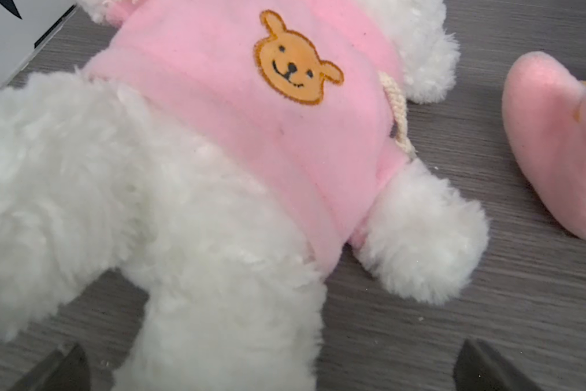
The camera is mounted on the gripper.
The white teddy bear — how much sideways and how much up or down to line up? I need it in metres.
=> 0.019 metres left, then 0.033 metres up
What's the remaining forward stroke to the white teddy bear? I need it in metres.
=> roughly 0.035 metres
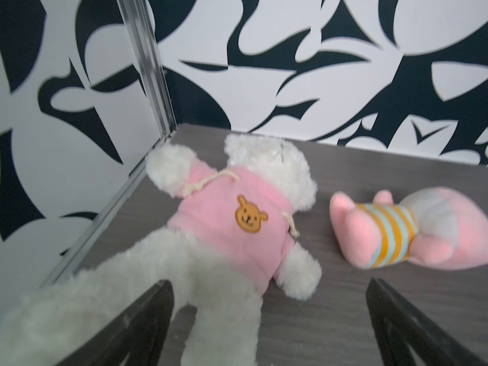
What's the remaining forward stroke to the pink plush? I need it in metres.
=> roughly 0.116 metres
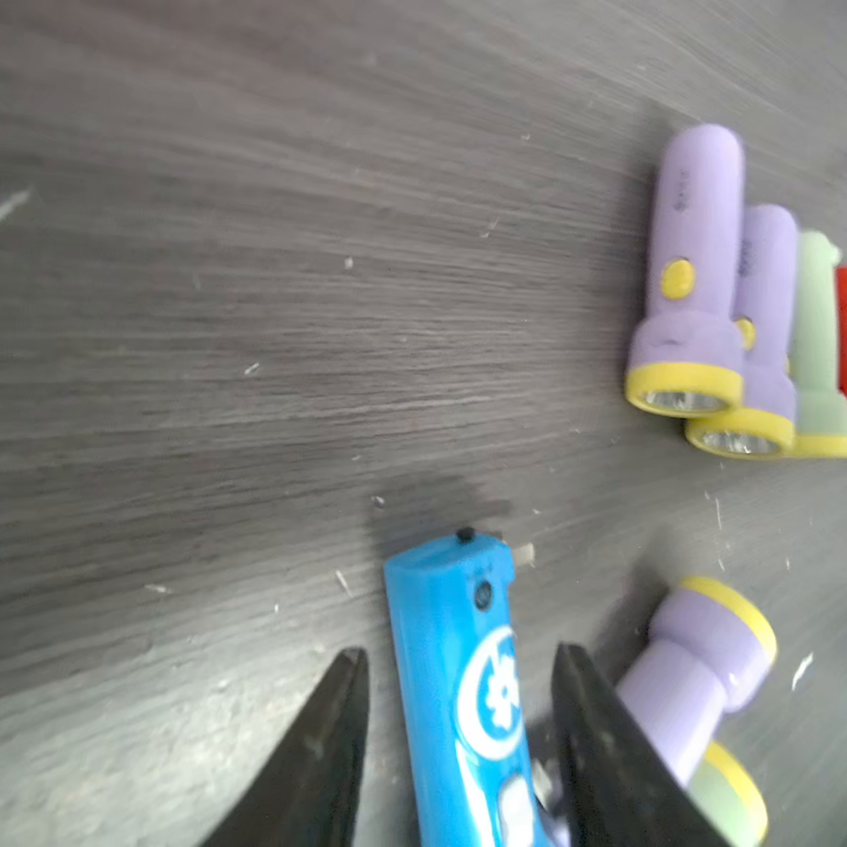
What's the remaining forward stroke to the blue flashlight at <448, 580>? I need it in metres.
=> roughly 0.028 metres
